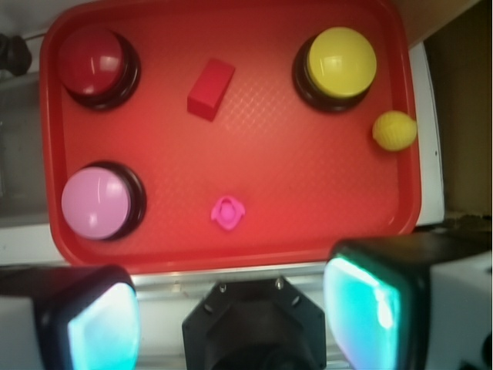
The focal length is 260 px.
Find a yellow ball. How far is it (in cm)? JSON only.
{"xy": [394, 129], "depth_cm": 23.6}
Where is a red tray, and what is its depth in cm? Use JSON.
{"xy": [313, 181], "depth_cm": 27.3}
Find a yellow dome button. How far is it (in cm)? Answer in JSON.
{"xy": [341, 62], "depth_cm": 23.7}
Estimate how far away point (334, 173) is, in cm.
27.3
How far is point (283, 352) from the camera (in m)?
0.190
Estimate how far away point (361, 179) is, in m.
0.274
